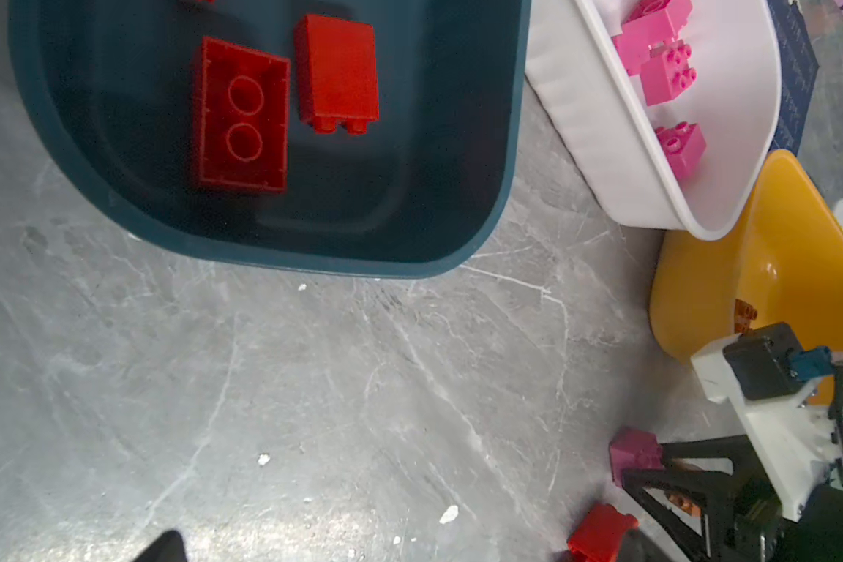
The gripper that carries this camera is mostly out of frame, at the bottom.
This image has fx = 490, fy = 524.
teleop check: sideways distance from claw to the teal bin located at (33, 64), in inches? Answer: left 3 inches
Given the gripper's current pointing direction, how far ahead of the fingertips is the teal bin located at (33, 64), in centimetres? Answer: 6 centimetres
